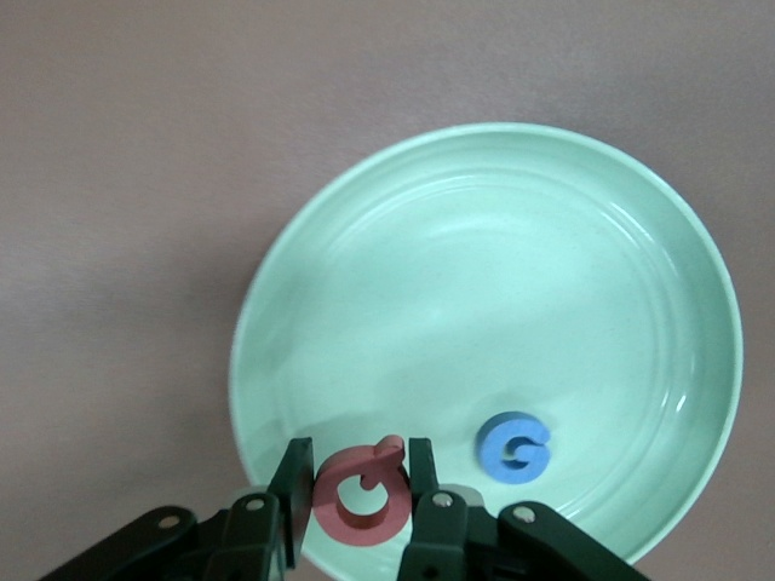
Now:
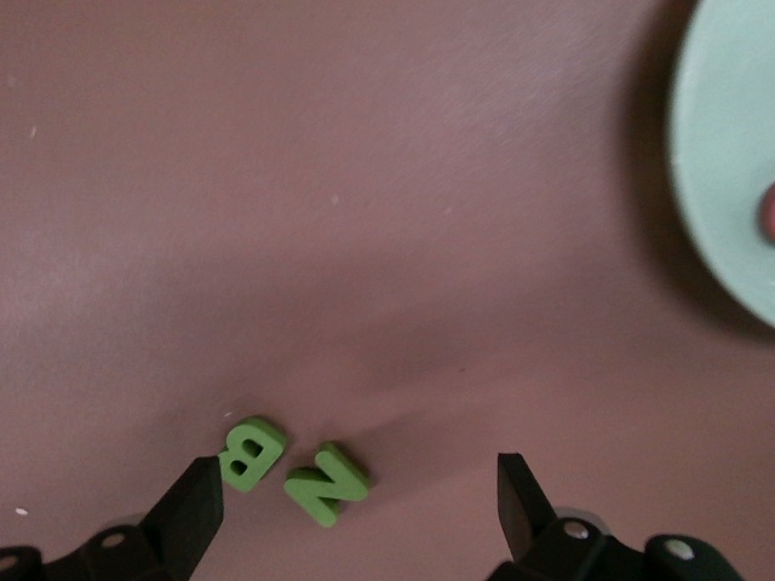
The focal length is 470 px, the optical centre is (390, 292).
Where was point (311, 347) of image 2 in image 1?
out of view
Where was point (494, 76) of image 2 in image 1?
[100, 315]
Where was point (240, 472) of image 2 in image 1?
out of view
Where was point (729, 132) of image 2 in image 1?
[340, 386]
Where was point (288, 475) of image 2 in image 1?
out of view
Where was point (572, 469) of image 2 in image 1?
out of view
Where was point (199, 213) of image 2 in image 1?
out of view
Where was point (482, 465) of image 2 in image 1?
out of view
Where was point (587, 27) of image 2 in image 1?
[193, 274]
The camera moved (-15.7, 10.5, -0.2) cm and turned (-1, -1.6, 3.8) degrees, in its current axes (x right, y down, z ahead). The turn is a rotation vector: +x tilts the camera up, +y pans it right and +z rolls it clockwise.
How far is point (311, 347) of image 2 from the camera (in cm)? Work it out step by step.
In image 1: out of view, so can't triangulate
Depth: about 21.5 cm
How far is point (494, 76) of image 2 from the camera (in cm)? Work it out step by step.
In image 1: (100, 315)
Lens distortion: small
Corrected for the turn = (100, 315) rotated by (1, 1.6, -3.8) degrees = (120, 325)
Disparity in x = 120 - 494 = -374 px
Pixels from centre = 120 - 390 = -270 px
Depth = (focal length * move right - pixels from centre * move ahead) / disparity = (470 * (-15.7) - (-270) * (-0.2)) / (-374) = (-7379 - 54) / (-374) = -7433 / (-374) = 19.9 cm
